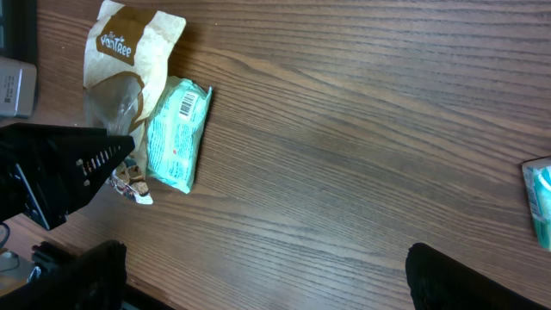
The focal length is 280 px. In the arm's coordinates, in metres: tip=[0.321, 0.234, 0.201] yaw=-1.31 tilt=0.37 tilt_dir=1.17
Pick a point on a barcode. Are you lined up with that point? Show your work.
Barcode: at (190, 97)
Going straight down, the gripper lands at: (331, 148)
Gap right in the picture: about -0.151 m
Gap up in the picture: about 0.051 m
Picture right, in the arm's axes = (cos(yaw), sin(yaw)) = (cos(-1.31), sin(-1.31)) = (0.258, -0.966)
Picture up, in the arm's axes = (-sin(yaw), cos(yaw)) = (0.966, 0.258)
Move = gap right * picture right + gap up * picture up = -0.151 * (0.258, -0.966) + 0.051 * (0.966, 0.258) = (0.010, 0.159) m
Goal = tip + move = (0.321, 0.234) + (0.010, 0.159) = (0.331, 0.393) m
Length of the move = sqrt(0.010^2 + 0.159^2) = 0.159 m
Lined up (within 0.02 m)? 0.159 >= 0.02, so no
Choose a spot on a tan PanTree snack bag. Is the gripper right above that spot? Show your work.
Tan PanTree snack bag: at (134, 34)
Going straight down, the gripper lands at: (331, 148)
Gap right in the picture: about -0.211 m
Gap up in the picture: about 0.117 m
Picture right, in the arm's axes = (cos(yaw), sin(yaw)) = (cos(-1.31), sin(-1.31)) = (0.258, -0.966)
Picture up, in the arm's axes = (-sin(yaw), cos(yaw)) = (0.966, 0.258)
Move = gap right * picture right + gap up * picture up = -0.211 * (0.258, -0.966) + 0.117 * (0.966, 0.258) = (0.059, 0.234) m
Goal = tip + move = (0.321, 0.234) + (0.059, 0.234) = (0.380, 0.468) m
Length of the move = sqrt(0.059^2 + 0.234^2) = 0.241 m
Lined up (within 0.02 m)? 0.241 >= 0.02, so no
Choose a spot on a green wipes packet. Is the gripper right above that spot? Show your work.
Green wipes packet: at (176, 120)
Going straight down, the gripper lands at: (331, 148)
Gap right in the picture: about -0.169 m
Gap up in the picture: about 0.026 m
Picture right, in the arm's axes = (cos(yaw), sin(yaw)) = (cos(-1.31), sin(-1.31)) = (0.258, -0.966)
Picture up, in the arm's axes = (-sin(yaw), cos(yaw)) = (0.966, 0.258)
Move = gap right * picture right + gap up * picture up = -0.169 * (0.258, -0.966) + 0.026 * (0.966, 0.258) = (-0.018, 0.170) m
Goal = tip + move = (0.321, 0.234) + (-0.018, 0.170) = (0.303, 0.404) m
Length of the move = sqrt((-0.018)^2 + 0.170^2) = 0.171 m
Lined up (within 0.02 m)? 0.171 >= 0.02, so no
